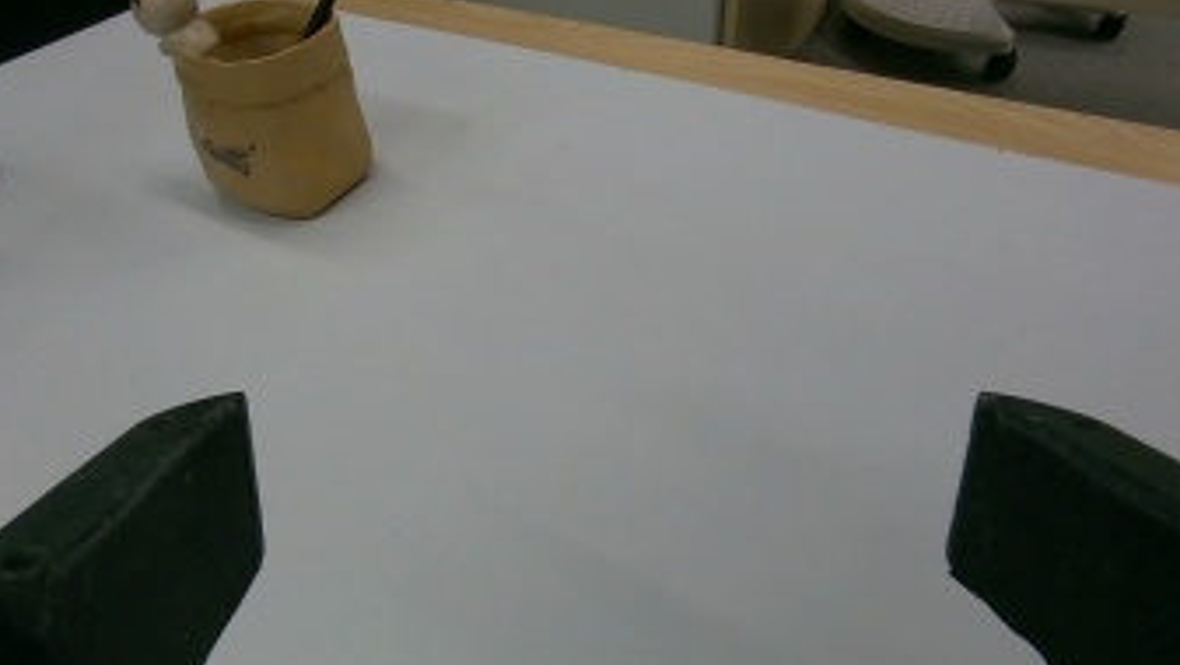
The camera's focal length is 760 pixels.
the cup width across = 7.5 cm
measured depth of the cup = 32.4 cm
